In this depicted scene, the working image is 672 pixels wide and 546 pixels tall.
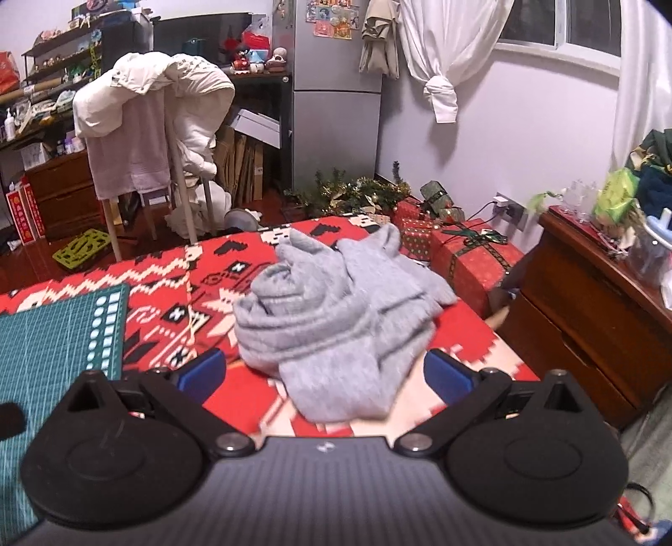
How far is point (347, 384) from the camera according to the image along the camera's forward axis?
19.9 centimetres

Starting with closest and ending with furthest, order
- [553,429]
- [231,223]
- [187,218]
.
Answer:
[553,429] < [187,218] < [231,223]

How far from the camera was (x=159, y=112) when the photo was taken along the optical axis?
73.6 cm

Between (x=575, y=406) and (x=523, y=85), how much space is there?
4.042 ft

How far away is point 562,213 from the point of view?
0.541 m

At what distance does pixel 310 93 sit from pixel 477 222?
1018 millimetres

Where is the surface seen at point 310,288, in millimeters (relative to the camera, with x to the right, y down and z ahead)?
(-11, 10, 237)

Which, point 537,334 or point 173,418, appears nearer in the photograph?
point 173,418

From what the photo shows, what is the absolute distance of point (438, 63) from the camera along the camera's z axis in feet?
3.350

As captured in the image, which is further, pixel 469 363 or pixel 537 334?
pixel 537 334

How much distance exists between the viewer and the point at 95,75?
43.49 inches

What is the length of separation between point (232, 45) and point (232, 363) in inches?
70.16

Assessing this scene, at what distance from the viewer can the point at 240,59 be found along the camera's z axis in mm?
1259

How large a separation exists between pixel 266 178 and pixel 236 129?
1.352ft

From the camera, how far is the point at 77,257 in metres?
1.131

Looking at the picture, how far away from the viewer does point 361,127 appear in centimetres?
159.9

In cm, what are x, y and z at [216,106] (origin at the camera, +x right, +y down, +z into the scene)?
(-32.9, -51.5, 81.7)

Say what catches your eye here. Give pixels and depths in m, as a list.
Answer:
- red patterned bedspread (202, 269): 0.348 m
- wooden dresser (588, 319): 0.498 m
- crumpled grey knit sweater (332, 319): 0.216 m
